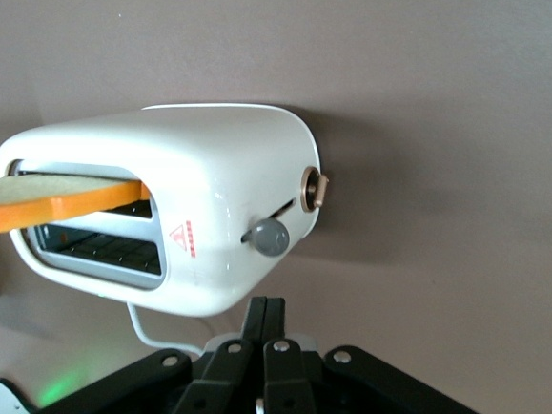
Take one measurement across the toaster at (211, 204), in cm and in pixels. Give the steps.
Actual size ≈ 25.8 cm
Endpoints: (13, 241), (325, 184)
Apparent size = √((325 - 13)² + (241 - 184)²) = 317 px
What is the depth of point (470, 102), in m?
0.285
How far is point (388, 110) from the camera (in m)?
0.311
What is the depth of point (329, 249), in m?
0.372
